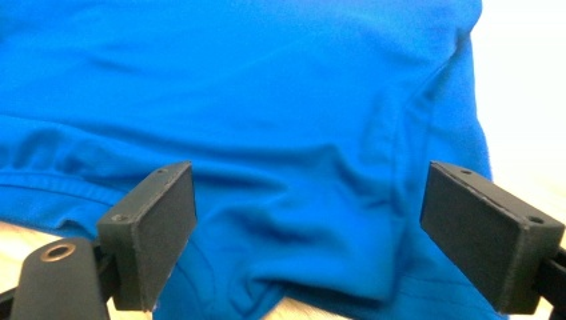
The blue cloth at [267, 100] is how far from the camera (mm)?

about 155 millimetres

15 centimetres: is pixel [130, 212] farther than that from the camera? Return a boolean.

false

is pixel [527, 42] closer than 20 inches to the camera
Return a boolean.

true

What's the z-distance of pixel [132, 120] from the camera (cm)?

about 14.9 centimetres

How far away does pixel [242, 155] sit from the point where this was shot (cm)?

about 13.0 centimetres

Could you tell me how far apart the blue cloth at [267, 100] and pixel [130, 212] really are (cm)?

about 10.4 centimetres

